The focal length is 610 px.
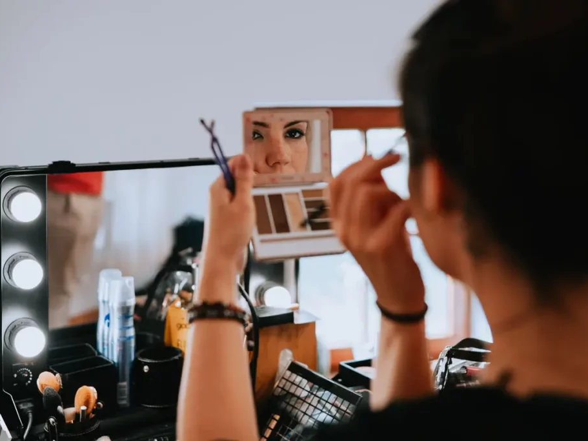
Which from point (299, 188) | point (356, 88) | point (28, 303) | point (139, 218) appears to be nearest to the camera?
point (299, 188)

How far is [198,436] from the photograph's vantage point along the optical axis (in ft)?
1.73

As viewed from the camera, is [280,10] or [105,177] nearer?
[105,177]

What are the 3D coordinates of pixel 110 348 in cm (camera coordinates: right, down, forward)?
(-33, 23, 111)

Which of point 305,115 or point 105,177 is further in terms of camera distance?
point 105,177

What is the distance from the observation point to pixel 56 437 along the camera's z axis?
34.5 inches

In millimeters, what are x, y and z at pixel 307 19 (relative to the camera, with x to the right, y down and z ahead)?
(33, -487, 1473)

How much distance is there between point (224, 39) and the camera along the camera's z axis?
1.41 metres

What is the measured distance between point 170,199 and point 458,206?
35.4 inches

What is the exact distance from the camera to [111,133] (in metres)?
1.34

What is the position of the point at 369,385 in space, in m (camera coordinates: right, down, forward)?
(0.13, 0.29, 1.08)

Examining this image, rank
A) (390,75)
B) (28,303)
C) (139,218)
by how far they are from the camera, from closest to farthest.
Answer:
(390,75) < (28,303) < (139,218)

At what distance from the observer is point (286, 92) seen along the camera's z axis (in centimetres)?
147

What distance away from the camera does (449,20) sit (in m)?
0.43

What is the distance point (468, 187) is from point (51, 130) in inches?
43.0

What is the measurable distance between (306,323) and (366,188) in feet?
2.00

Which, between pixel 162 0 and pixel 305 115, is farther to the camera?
pixel 162 0

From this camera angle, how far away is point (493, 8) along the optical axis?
403mm

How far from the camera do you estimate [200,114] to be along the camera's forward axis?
1.40 meters

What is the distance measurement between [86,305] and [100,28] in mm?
603

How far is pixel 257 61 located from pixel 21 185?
2.10 ft

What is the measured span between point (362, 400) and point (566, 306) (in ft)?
1.59

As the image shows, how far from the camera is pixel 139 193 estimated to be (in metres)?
1.24
